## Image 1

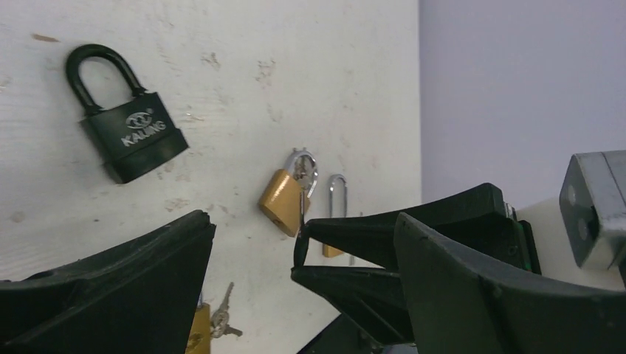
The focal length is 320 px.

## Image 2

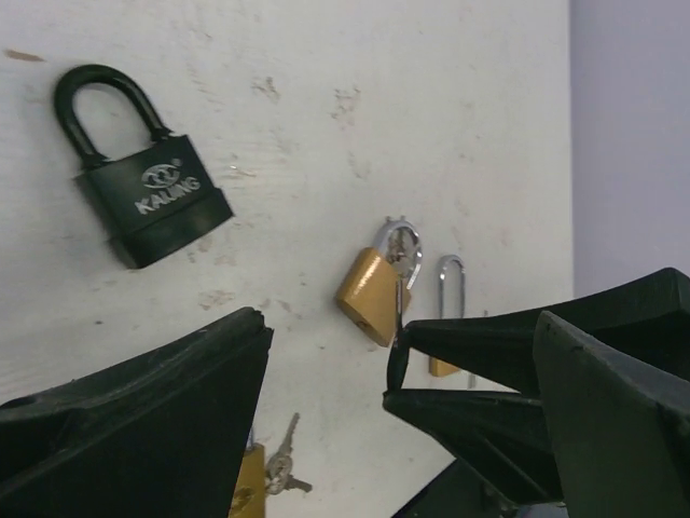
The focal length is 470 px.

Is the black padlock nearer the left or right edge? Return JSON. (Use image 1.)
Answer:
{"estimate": "left"}
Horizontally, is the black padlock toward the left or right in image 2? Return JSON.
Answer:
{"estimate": "left"}
